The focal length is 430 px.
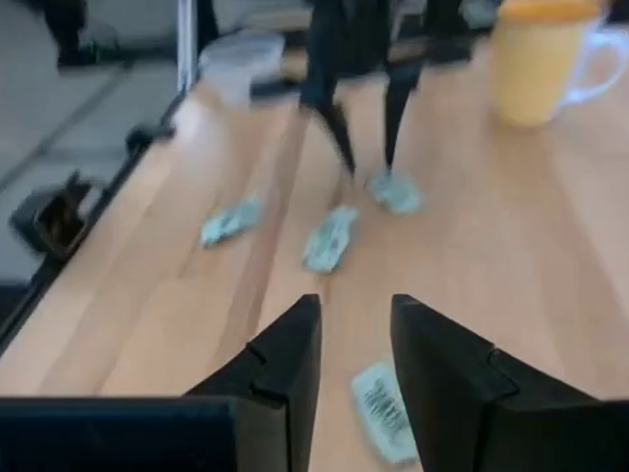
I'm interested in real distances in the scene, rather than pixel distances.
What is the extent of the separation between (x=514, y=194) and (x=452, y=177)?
54 mm

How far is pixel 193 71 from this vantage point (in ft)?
2.020

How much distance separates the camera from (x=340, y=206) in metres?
0.373

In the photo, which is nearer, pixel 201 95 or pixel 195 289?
pixel 195 289

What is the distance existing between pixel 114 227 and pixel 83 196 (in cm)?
4.7

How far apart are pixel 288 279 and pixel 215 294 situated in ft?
0.185

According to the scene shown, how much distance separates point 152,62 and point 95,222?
410mm

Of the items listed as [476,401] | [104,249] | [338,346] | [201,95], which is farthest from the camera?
[201,95]

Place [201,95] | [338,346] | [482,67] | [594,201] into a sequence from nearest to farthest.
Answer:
[338,346] → [594,201] → [482,67] → [201,95]

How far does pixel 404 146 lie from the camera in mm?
428

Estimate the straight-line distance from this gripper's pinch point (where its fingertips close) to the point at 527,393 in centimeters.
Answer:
5.4

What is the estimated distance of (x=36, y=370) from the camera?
0.290 metres

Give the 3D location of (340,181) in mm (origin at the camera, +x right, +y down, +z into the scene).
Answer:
(24, -51, 400)

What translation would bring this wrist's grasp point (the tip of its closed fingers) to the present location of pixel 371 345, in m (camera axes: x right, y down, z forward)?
(0.026, 0.050, 0.159)

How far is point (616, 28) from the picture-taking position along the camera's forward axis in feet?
1.863

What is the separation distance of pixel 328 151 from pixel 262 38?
0.758 ft

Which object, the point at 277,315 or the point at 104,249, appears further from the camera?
the point at 104,249

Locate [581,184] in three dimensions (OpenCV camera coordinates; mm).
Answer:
(223, -43, 352)

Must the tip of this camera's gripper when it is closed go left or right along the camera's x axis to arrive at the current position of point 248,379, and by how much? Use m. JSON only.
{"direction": "left", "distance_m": 0.020}

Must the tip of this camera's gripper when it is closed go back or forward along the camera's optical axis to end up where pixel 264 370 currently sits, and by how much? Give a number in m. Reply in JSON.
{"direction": "back", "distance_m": 0.044}

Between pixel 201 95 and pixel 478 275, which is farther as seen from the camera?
pixel 201 95

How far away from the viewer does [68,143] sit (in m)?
2.521

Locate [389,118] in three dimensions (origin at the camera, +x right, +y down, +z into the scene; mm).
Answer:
(62, -97, 351)

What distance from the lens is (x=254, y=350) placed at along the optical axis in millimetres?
73

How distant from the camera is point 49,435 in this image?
0.035 m

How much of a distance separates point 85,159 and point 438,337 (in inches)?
104.07

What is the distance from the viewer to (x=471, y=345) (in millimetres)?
76
